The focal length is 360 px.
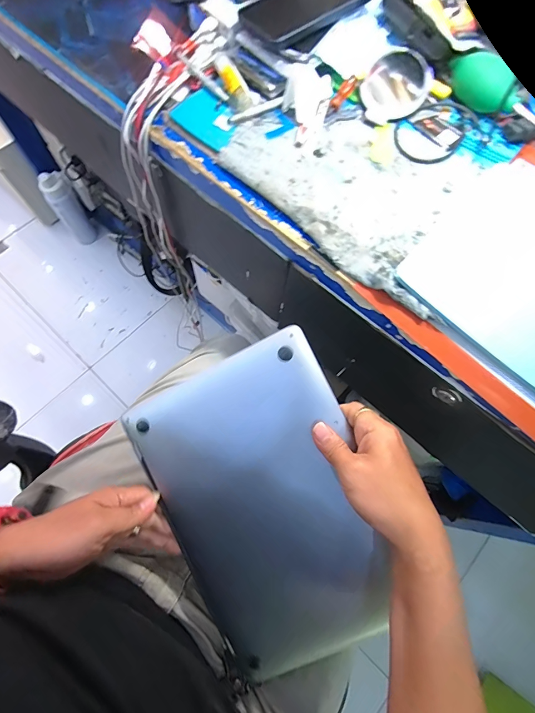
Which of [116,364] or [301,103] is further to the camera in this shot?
[116,364]

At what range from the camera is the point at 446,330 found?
348mm

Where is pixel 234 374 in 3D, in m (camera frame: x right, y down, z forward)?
(-0.033, 0.018, 0.362)

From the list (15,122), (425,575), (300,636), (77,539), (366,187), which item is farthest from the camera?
(15,122)

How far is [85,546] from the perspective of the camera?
31.8 cm

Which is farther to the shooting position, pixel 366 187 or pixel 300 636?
pixel 366 187

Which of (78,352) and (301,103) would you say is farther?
(78,352)

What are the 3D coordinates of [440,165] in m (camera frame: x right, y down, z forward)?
(0.202, -0.223, 0.418)

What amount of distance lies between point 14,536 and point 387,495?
1.053 feet

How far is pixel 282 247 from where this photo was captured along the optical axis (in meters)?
0.416

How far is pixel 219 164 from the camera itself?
414 mm

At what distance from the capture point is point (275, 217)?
1.304 feet

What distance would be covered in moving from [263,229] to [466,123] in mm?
282

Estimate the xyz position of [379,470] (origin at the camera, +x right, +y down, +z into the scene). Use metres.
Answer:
(0.090, 0.092, 0.288)

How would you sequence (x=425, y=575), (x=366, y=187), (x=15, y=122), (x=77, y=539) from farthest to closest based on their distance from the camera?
(x=15, y=122)
(x=366, y=187)
(x=77, y=539)
(x=425, y=575)

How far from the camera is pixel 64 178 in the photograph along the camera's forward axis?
1.092 metres

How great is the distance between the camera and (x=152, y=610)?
1.247 ft

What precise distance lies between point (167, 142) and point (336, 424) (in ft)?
1.270

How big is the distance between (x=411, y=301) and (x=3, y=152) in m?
1.308

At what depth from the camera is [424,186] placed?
0.409m

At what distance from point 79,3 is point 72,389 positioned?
37.13 inches

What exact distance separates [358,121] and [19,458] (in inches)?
24.14

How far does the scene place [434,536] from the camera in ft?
0.880
